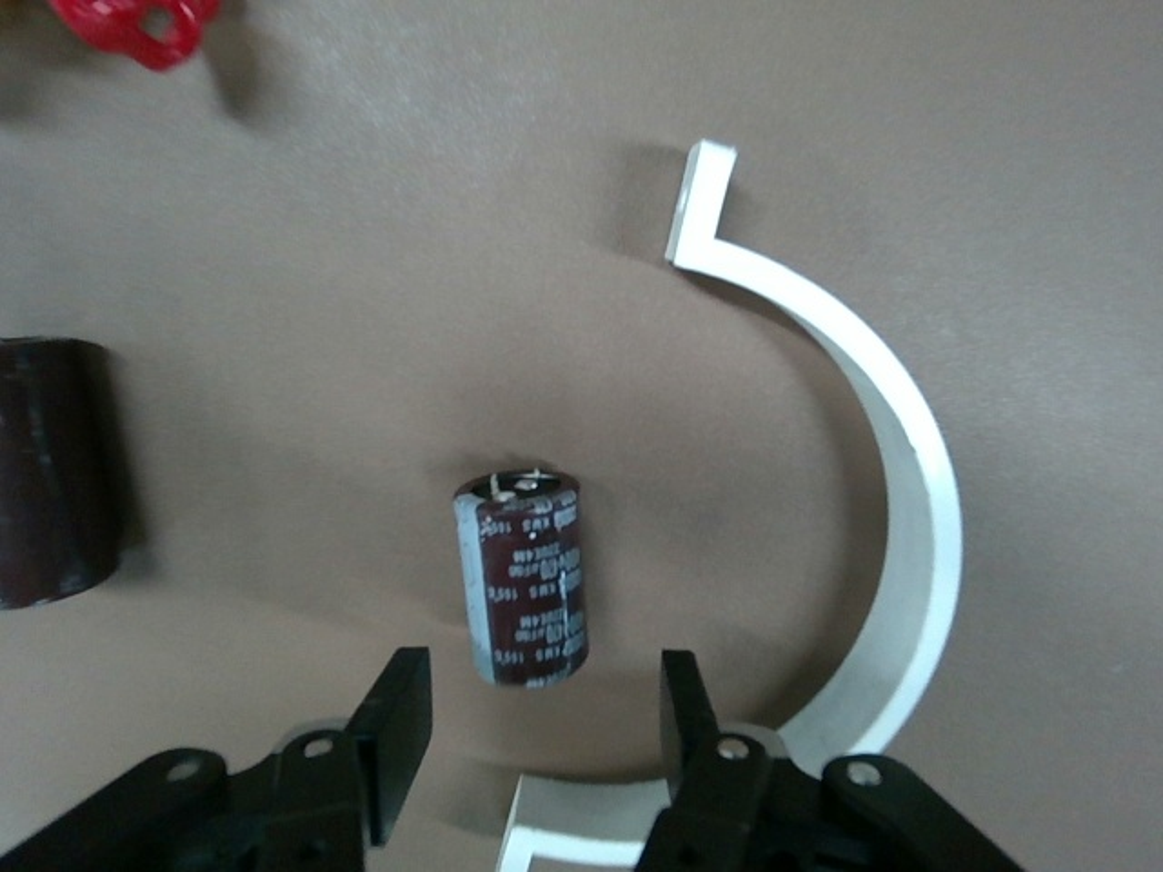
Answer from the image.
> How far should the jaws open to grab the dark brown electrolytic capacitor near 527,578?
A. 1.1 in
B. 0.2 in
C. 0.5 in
A
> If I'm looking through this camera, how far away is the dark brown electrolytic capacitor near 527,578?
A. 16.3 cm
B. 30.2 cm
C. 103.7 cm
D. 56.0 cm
A
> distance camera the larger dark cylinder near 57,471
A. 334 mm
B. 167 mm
B
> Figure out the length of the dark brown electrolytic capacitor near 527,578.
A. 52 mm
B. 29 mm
A
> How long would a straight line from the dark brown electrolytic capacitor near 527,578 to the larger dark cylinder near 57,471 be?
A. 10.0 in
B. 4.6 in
B
